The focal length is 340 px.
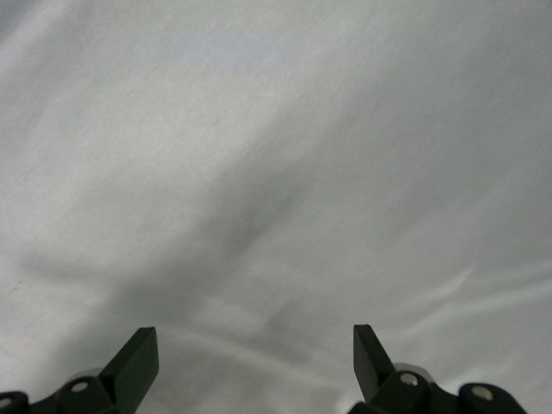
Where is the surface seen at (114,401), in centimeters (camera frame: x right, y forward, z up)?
(-5.5, 11.0, -6.4)

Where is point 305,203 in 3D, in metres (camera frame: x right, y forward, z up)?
(0.017, 0.208, 0.003)

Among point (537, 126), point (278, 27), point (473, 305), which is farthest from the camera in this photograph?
point (473, 305)

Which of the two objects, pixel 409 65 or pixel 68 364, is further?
pixel 68 364

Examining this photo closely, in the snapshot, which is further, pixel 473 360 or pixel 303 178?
pixel 473 360

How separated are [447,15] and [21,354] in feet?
1.110

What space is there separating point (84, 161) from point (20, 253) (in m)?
0.072

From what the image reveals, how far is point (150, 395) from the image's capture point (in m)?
0.233

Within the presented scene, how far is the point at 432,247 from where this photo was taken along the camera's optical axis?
219mm

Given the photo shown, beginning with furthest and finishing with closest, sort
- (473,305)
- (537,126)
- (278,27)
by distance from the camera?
1. (473,305)
2. (537,126)
3. (278,27)

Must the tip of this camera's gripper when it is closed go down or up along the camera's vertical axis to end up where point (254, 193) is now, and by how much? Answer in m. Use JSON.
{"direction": "up", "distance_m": 0.069}

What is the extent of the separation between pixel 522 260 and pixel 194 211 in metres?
0.221

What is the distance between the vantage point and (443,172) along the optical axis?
208 millimetres

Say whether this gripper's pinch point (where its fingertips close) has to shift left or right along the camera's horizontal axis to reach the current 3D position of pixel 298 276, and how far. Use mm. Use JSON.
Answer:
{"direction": "right", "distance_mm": 24}

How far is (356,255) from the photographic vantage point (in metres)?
0.218

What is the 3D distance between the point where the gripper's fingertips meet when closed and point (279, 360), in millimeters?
85

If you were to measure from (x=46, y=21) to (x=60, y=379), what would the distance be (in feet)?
0.736

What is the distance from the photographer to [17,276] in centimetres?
20.8

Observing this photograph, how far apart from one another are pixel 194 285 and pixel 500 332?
21.9 centimetres

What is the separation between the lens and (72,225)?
0.203 meters

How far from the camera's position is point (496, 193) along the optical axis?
0.699ft

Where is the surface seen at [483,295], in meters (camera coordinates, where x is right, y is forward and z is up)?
(0.142, 0.230, -0.060)

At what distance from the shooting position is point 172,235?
0.208 m

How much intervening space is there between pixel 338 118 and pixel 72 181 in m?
0.163

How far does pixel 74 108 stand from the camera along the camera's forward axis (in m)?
0.188

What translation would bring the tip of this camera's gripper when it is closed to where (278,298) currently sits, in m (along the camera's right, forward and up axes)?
(0.011, 0.059, -0.001)

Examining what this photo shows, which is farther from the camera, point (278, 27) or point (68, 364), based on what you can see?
point (68, 364)
